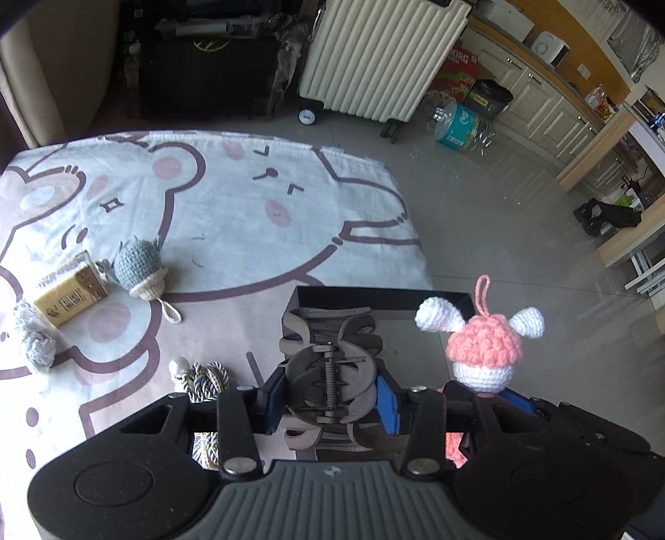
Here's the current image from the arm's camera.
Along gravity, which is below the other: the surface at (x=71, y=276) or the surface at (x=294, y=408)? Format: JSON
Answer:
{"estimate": "surface at (x=71, y=276)"}
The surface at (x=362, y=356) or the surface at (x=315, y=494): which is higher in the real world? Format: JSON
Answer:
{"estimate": "surface at (x=315, y=494)"}
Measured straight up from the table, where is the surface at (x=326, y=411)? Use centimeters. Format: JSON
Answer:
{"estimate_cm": 15.2}
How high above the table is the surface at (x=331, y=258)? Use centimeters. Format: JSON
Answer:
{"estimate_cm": 0.0}
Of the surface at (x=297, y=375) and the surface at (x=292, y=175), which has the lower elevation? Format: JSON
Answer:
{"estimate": "surface at (x=292, y=175)"}
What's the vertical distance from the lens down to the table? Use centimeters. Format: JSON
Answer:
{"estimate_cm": 29.2}
